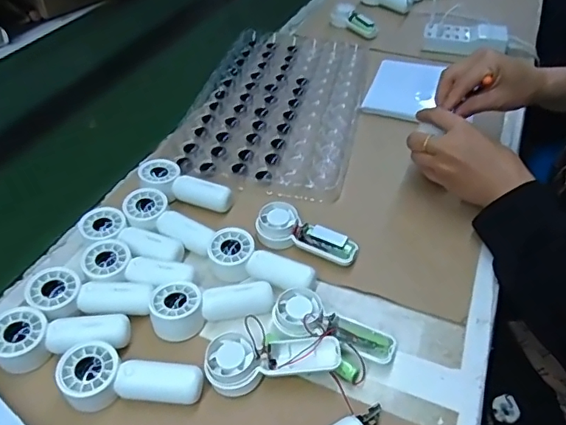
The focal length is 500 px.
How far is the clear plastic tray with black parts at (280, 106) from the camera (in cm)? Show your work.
Edge pixels: (179, 126), (347, 164)
True size ~ 25.2 cm
Apparent size = sqrt((347 - 179)**2 + (164 - 126)**2) = 172 px
Depth = focal length * true size / apparent size = 500 * 25.2 / 172 = 73.3 cm
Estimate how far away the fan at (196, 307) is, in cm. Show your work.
Edge pixels: (151, 323), (269, 283)
True size ~ 11.5 cm
Apparent size = sqrt((269 - 151)**2 + (323 - 283)**2) = 125 px
Depth = focal length * true size / apparent size = 500 * 11.5 / 125 = 46.0 cm
